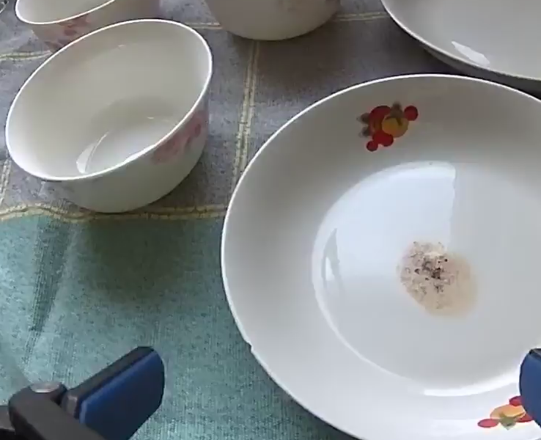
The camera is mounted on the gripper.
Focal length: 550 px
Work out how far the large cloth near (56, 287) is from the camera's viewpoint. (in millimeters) 257 mm
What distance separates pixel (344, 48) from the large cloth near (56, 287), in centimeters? 21.8 cm
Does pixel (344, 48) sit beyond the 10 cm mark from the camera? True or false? true
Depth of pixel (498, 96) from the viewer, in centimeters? 24.7 cm
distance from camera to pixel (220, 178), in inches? 11.1 in
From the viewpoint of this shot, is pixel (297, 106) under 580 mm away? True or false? true
